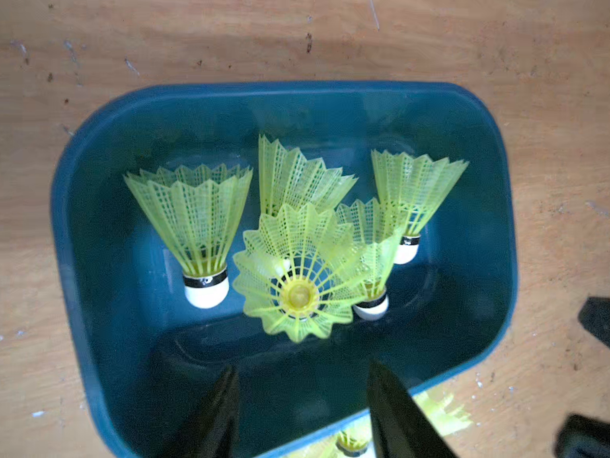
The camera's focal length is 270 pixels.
For the TCP to aim directly at the shuttlecock located at <190, 202>, the required in-plane correction is 51 mm left and 38 mm up.
